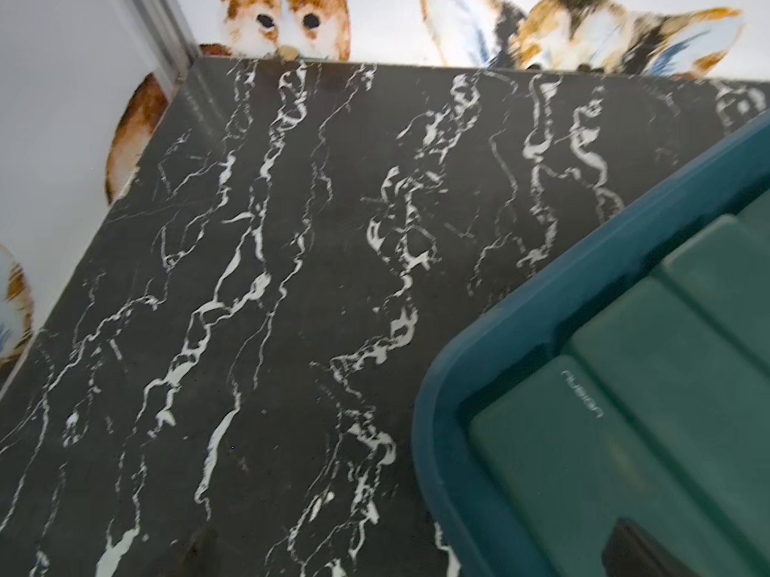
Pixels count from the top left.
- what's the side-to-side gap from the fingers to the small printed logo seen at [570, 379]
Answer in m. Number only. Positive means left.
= -0.078
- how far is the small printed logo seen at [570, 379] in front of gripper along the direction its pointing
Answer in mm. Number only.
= 107
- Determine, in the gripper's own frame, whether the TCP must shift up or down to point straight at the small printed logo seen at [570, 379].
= down
